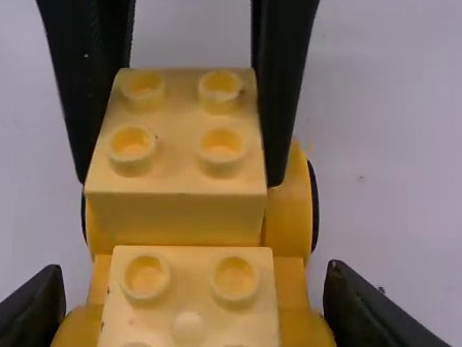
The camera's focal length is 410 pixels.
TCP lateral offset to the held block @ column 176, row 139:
left 0.4 cm
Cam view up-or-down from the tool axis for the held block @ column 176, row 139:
up
